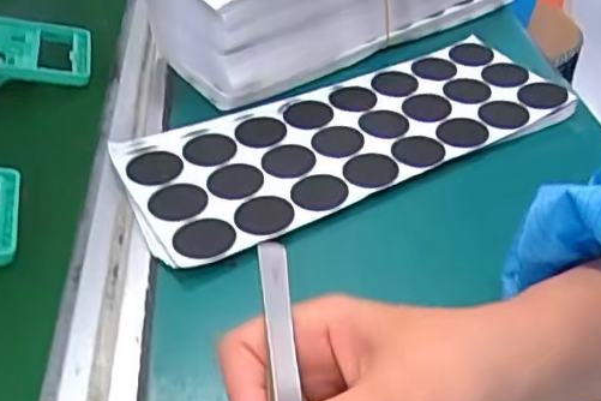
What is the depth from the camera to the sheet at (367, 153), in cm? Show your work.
Opposite edges: (134, 216), (564, 85)
Physical span across the line of sight ≈ 30.2 cm
Apparent span = √((564 - 134)² + (216 - 85)²) = 450 px
Focal length ≈ 710 px
Distance = focal length · physical span / apparent span = 710 · 30.2 / 450 = 47.6 cm
